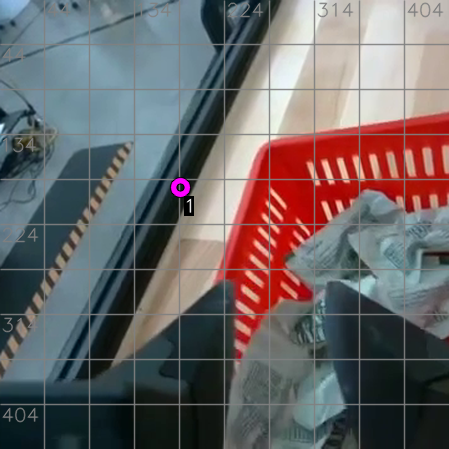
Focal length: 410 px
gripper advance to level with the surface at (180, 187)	17.2cm
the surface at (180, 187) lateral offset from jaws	5.4cm left
